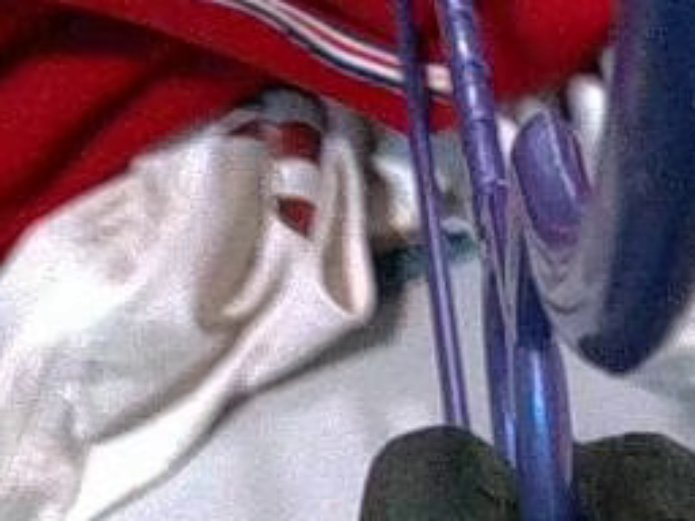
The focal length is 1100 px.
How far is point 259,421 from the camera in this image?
0.252 metres

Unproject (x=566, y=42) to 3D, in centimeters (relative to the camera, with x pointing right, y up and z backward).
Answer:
(4.0, 3.9, -20.1)

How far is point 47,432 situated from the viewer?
26.4 centimetres

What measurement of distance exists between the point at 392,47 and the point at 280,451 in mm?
90

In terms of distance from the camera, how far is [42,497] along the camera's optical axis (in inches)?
10.45

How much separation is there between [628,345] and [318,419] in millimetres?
186

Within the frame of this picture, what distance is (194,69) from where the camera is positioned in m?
0.243

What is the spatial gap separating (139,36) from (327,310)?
70mm

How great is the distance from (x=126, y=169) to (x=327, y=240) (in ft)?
0.164

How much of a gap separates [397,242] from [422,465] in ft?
0.561

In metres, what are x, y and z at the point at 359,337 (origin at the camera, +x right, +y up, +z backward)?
(0.003, -0.018, -0.255)

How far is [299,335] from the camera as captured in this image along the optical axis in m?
0.254

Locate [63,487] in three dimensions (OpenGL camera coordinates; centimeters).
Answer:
(-6.8, -5.5, -26.5)

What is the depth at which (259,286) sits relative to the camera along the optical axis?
0.837 feet

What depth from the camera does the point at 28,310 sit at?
0.850 ft

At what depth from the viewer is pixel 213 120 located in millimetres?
256

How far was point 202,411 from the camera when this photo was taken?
10.03 inches

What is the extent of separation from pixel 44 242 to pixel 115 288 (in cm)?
2.1
